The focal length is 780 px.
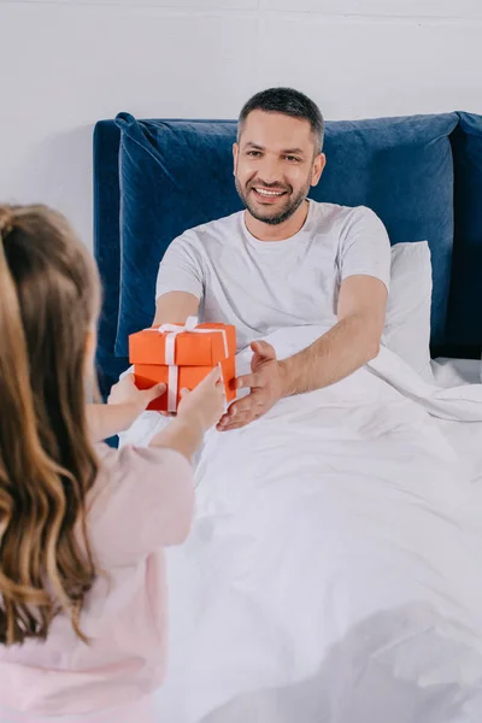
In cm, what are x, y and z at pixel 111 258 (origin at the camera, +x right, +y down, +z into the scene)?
(-33, -26, 200)

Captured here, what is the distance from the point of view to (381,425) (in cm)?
150

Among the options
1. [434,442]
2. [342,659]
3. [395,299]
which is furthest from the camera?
[395,299]

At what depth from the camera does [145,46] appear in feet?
6.71

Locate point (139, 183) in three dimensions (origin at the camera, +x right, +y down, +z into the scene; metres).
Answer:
(-0.24, -0.42, 1.86)

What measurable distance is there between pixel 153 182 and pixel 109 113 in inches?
14.0

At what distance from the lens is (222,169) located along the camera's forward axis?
1884mm

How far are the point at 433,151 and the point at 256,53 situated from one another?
0.55m

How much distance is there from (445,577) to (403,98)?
1511 mm

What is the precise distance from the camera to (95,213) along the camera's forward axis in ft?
6.55

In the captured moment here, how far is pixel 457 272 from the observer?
204 centimetres

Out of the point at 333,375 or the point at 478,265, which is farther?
the point at 478,265

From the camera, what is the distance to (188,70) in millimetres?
2080

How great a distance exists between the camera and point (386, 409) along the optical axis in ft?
5.07

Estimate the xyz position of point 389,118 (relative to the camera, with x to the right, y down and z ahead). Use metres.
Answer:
(0.38, -0.62, 2.00)

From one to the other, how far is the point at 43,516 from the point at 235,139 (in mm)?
1302

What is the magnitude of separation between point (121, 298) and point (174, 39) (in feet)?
2.33

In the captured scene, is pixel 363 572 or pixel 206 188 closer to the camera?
pixel 363 572

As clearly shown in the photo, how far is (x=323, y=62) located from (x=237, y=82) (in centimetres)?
24

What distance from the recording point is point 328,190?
75.7 inches

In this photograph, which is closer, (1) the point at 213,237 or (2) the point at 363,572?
(2) the point at 363,572

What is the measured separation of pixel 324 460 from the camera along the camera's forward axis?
1.36 m

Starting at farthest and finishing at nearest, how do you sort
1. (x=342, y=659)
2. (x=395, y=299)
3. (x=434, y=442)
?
(x=395, y=299), (x=434, y=442), (x=342, y=659)
